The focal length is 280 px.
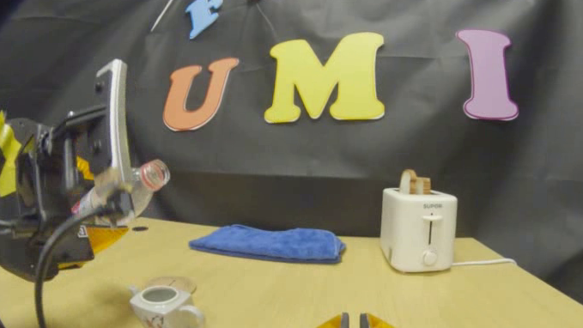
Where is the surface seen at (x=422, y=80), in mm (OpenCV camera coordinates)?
(328, -260, 632)

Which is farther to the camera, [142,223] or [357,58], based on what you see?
[142,223]

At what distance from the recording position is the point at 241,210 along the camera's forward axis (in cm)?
82.9

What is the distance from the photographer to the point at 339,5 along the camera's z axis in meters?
0.781

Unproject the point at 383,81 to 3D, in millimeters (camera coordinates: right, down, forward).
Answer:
(236, -262, 687)

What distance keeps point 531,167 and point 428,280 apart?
43.7 cm

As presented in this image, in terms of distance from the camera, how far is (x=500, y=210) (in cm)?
54.3

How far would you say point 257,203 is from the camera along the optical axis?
81.0cm

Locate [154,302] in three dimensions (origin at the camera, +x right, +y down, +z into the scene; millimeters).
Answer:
(-152, 150, 225)

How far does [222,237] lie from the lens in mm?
645

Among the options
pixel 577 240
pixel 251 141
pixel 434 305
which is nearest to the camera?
pixel 434 305

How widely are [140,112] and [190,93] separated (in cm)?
26.3

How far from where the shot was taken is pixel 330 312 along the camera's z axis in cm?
31.9

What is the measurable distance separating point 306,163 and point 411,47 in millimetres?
479

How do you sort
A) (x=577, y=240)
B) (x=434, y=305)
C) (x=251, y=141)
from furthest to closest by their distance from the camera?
1. (x=251, y=141)
2. (x=577, y=240)
3. (x=434, y=305)

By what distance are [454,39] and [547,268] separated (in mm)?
769

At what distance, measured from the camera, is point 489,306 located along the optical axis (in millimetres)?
263

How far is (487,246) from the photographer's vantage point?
1.819 feet

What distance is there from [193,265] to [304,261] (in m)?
0.232

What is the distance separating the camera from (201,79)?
96.7 cm

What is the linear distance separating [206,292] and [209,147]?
0.600m

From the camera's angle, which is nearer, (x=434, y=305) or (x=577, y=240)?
(x=434, y=305)

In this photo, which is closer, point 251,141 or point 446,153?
point 446,153
